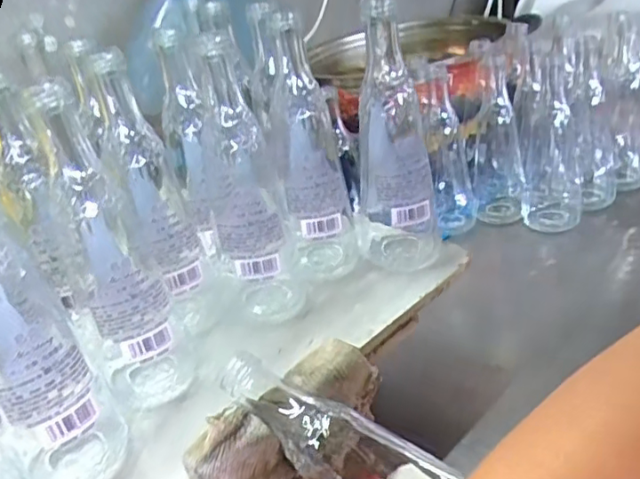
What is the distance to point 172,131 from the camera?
460 millimetres

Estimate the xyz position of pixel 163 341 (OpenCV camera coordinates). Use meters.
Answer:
(-0.103, 0.067, 0.386)

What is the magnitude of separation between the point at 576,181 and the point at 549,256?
0.379 ft

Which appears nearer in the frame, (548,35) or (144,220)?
(144,220)

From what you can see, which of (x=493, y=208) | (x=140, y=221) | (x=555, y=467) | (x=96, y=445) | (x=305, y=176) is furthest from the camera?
(x=493, y=208)

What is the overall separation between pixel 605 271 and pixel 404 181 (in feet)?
1.087

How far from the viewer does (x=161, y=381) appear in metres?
0.412

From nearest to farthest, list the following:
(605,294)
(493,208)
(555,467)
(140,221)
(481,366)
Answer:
(555,467) < (140,221) < (481,366) < (605,294) < (493,208)

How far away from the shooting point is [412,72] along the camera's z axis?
76.3 centimetres

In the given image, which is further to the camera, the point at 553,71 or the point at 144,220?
the point at 553,71

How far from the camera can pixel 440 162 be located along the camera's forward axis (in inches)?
31.15

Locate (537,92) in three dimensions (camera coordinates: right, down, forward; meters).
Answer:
(0.276, -0.186, 0.751)

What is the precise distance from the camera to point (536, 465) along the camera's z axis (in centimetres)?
20.7

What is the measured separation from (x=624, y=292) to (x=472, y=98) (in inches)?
12.95

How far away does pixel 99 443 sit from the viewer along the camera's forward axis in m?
0.365

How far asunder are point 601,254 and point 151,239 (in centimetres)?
52.7

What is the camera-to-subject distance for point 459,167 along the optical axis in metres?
0.800

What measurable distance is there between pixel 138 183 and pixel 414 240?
237 millimetres

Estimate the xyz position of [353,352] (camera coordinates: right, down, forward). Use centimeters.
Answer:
(2.1, 7.2, 37.4)

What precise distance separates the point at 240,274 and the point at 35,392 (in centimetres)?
16.7

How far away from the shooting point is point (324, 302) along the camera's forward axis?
47.7 cm

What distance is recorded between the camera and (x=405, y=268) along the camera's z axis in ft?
1.655

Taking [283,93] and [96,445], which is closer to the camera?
[96,445]
